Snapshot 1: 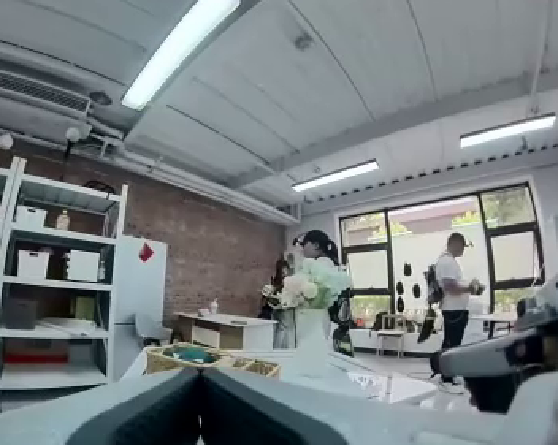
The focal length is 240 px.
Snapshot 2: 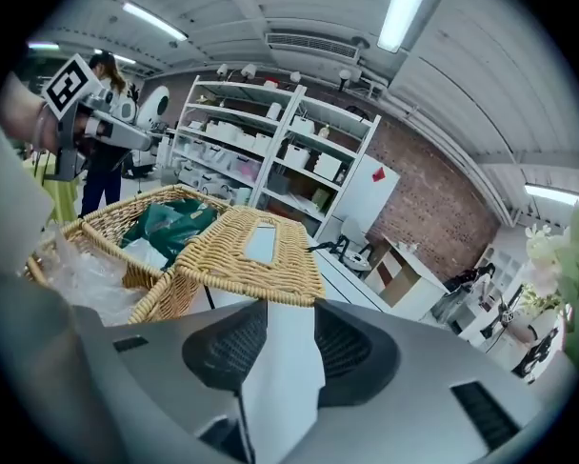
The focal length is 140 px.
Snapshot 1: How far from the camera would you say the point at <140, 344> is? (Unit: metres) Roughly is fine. Along the camera's viewing axis, the point at <140, 344> is 1.8 metres out.
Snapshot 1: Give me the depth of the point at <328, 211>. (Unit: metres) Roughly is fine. The z-distance from the camera to the point at <328, 211> is 5.3 metres.
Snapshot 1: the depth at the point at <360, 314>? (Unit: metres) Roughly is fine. The range from the camera to the point at <360, 314> is 4.6 metres.
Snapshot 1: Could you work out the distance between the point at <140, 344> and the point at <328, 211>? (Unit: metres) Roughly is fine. The actual distance between the point at <140, 344> and the point at <328, 211> is close to 4.4 metres.
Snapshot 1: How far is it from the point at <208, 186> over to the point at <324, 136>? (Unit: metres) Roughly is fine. The distance separating the point at <208, 186> and the point at <324, 136> is roughly 1.7 metres.
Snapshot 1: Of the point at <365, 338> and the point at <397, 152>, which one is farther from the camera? Out of the point at <397, 152> and the point at <365, 338>, the one further from the camera is the point at <365, 338>.
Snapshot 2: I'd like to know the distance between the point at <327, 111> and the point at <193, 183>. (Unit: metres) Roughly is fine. Measured point to point, the point at <327, 111> and the point at <193, 183> are 2.2 metres apart.
